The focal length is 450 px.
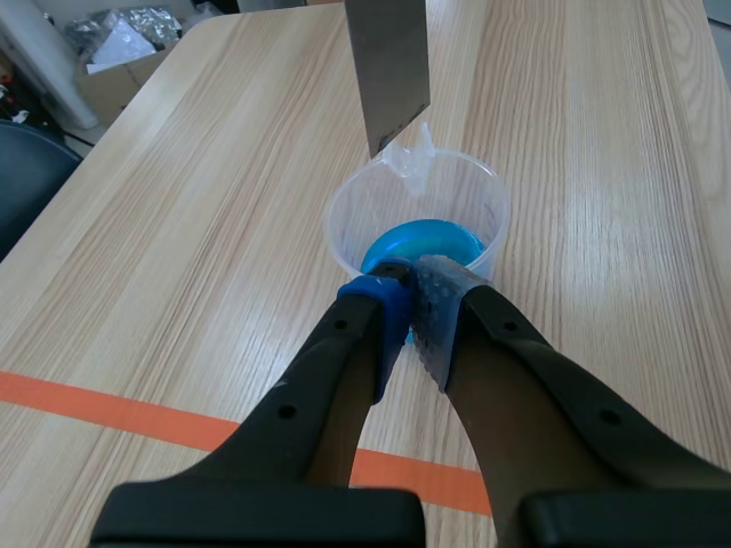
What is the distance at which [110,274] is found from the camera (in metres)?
0.369

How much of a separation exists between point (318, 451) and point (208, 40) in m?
0.659

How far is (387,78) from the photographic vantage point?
0.522 ft

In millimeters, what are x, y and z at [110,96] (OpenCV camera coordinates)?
(-1109, -796, 1903)

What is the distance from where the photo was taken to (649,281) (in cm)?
27.2

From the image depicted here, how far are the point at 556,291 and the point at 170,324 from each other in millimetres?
267

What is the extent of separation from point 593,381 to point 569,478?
0.052 feet

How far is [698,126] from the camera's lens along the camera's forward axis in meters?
0.336

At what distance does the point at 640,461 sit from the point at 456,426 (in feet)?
0.642

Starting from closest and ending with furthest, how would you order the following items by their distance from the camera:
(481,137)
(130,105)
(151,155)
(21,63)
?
(481,137) → (151,155) → (130,105) → (21,63)

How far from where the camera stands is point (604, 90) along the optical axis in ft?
1.246

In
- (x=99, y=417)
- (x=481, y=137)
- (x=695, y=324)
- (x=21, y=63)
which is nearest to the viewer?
(x=695, y=324)

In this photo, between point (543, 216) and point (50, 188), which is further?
point (50, 188)

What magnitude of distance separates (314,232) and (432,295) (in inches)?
9.73

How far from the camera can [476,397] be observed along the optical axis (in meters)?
0.098

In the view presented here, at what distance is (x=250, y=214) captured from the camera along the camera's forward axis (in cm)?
37.8

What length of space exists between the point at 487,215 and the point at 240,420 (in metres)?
0.189

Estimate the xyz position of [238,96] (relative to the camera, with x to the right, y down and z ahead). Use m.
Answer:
(-0.144, -0.204, 0.491)

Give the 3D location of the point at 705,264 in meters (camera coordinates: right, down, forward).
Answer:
(0.205, -0.011, 0.271)

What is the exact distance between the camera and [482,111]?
39.5cm

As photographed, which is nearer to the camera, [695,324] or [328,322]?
[328,322]

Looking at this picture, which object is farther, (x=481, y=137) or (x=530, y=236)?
(x=481, y=137)

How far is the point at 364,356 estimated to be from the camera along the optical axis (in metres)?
0.093
